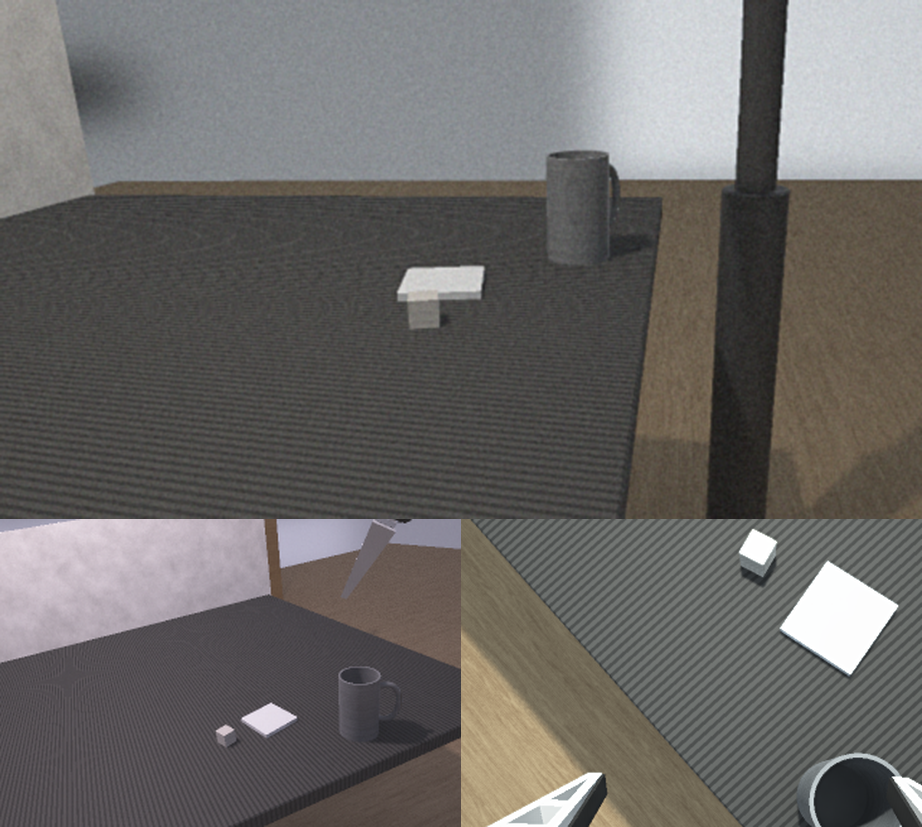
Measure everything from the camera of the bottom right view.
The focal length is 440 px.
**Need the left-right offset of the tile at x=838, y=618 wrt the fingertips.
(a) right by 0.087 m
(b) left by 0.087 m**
(a) right by 0.087 m

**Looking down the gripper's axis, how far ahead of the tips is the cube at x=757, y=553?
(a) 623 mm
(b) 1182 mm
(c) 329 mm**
(c) 329 mm

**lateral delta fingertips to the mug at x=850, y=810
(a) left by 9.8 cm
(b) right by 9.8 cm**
(b) right by 9.8 cm

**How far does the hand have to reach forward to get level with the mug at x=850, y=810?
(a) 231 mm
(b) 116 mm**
(a) 231 mm

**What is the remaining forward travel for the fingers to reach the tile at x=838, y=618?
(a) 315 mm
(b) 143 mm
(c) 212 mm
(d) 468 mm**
(a) 315 mm

